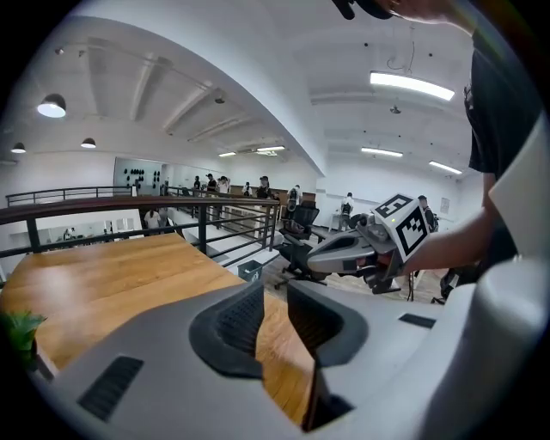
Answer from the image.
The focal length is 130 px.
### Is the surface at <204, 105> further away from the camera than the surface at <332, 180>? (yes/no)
no

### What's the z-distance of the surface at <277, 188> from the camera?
5.59 meters

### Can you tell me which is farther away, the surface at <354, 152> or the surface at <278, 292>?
the surface at <354, 152>

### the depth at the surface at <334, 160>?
4.47 meters

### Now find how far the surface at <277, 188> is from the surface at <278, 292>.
4.72 meters

